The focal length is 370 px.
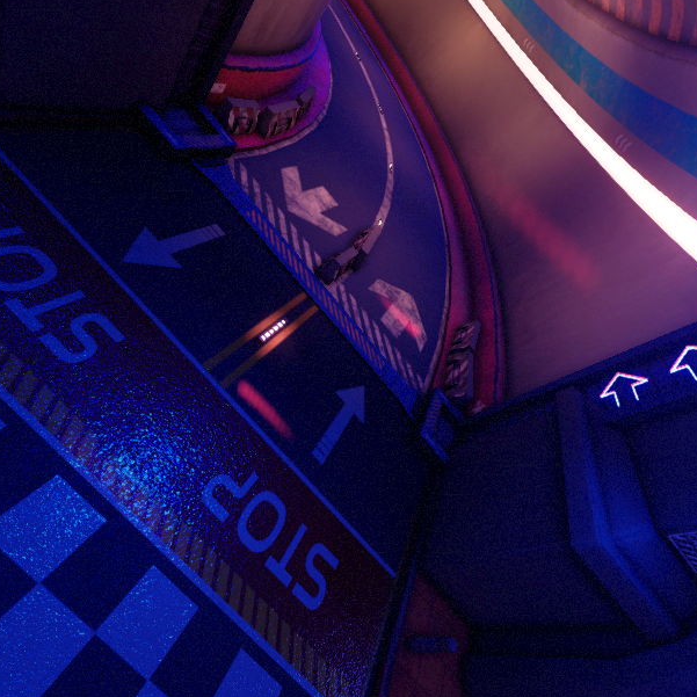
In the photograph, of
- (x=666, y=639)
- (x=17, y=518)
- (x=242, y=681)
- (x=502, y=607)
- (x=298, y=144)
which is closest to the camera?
(x=17, y=518)

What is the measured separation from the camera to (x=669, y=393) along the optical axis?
7.64 metres

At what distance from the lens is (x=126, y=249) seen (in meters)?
7.35

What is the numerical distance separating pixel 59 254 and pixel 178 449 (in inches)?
157

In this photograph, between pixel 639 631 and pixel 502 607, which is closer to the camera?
pixel 639 631

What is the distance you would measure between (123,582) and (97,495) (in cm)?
121

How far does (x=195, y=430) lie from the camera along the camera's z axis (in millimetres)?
6522

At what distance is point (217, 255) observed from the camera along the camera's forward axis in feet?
29.4

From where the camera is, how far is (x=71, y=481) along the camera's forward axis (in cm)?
500

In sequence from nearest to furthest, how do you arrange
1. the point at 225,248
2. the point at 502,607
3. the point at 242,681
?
the point at 242,681 → the point at 502,607 → the point at 225,248

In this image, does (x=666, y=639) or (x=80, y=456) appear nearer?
(x=80, y=456)

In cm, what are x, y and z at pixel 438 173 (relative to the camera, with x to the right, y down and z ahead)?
(696, -1352, 2917)

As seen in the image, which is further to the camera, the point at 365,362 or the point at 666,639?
the point at 365,362

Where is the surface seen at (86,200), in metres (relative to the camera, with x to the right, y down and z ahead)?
(-5.17, -2.91, 7.27)

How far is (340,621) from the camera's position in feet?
21.8

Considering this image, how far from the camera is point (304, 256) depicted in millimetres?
11477

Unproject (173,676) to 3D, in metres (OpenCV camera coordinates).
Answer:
(-2.30, 4.31, 4.74)

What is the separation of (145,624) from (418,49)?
44.2m

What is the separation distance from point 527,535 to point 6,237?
1044 cm

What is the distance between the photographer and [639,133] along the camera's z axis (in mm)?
17290

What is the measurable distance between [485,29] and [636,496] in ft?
122

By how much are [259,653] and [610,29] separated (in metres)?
28.1

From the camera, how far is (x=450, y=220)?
24.7 metres
